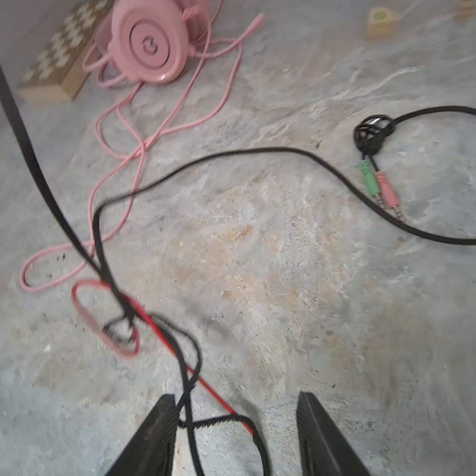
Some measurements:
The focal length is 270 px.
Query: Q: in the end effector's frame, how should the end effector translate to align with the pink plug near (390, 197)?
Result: Right 139 millimeters / up 25 millimeters.
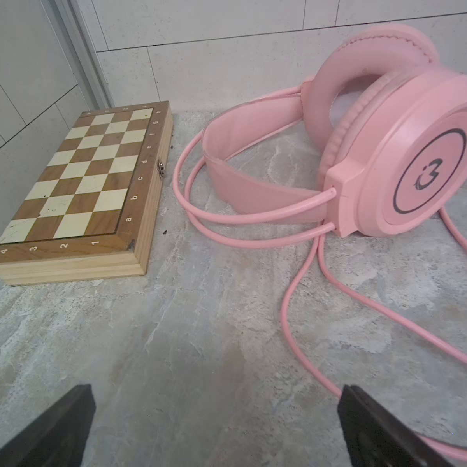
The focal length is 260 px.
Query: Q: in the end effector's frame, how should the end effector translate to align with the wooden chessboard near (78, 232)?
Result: Left 107 millimeters / up 5 millimeters.
